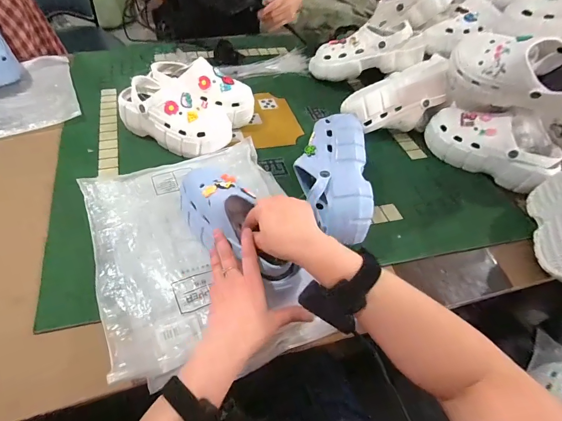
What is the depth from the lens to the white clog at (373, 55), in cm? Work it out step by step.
Opposite edges: (308, 66), (425, 44)
Actual size across the view ≈ 30.6 cm
Size in the image = √((425 − 308)² + (66 − 44)²) = 119 px
Focal length ≈ 340 px
Distance from the camera = focal length × actual size ÷ size in the image = 340 × 30.6 ÷ 119 = 87.4 cm
